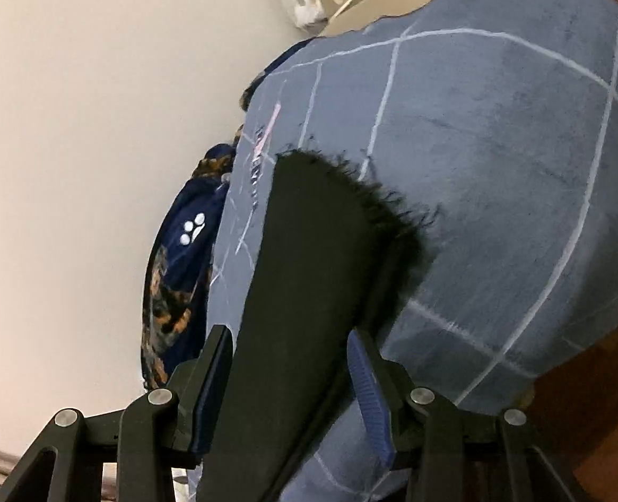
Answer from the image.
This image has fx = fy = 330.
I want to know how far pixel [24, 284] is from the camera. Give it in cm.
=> 66.0
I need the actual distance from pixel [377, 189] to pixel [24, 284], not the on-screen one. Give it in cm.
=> 98.2
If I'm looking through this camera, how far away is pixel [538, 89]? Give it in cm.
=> 8.5
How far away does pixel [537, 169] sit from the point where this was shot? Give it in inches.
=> 3.5
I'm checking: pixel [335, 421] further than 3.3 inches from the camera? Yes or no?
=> yes
